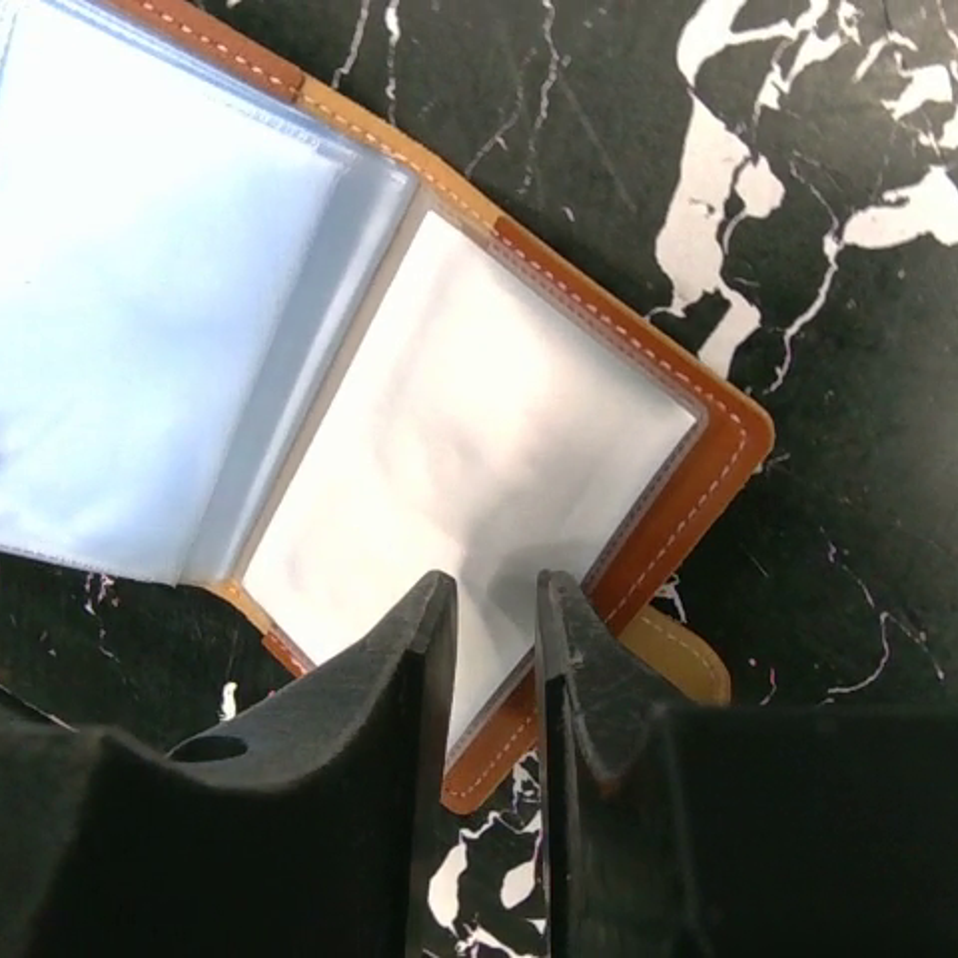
The approach depth from the fingertips to the card holder at [302, 394] is about 36 mm.
Aligning the TCP with the card holder at [302, 394] requires a shift to the left.
